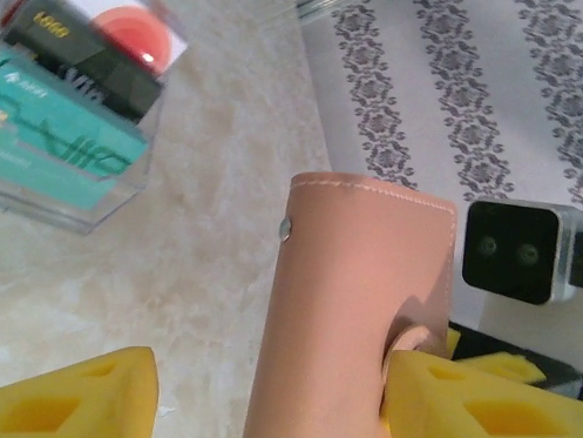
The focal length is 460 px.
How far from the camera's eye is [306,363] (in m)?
0.12

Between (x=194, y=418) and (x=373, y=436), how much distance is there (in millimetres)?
227

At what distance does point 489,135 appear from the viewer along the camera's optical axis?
694 millimetres

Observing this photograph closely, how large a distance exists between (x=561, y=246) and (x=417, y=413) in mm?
144

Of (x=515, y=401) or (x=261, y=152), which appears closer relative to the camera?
(x=515, y=401)

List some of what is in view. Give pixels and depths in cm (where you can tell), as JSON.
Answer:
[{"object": "teal card", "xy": [42, 145], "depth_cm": 22.2}, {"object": "clear plastic box", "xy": [19, 196]}, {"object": "black card", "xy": [82, 63], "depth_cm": 22.9}]

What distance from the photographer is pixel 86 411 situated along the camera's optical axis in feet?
0.21

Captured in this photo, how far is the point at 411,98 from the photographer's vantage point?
742 mm

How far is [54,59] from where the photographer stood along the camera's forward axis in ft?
0.72

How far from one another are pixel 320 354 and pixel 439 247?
5.5cm

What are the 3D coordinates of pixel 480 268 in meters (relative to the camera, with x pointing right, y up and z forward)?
(0.086, -0.022, 0.216)

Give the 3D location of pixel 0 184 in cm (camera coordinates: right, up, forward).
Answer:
(-14.7, 1.7, 22.3)

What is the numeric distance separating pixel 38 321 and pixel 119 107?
4.85 inches

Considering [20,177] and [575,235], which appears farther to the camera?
[20,177]

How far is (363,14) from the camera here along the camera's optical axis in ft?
2.53

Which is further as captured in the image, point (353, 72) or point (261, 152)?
point (353, 72)

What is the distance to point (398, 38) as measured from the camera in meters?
0.75

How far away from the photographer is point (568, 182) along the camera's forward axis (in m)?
0.65
